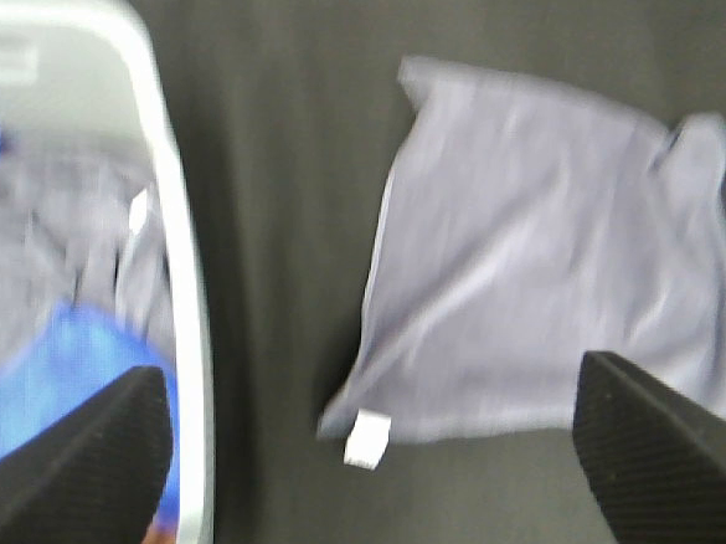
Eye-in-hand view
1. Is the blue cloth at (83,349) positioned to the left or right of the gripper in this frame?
Left.
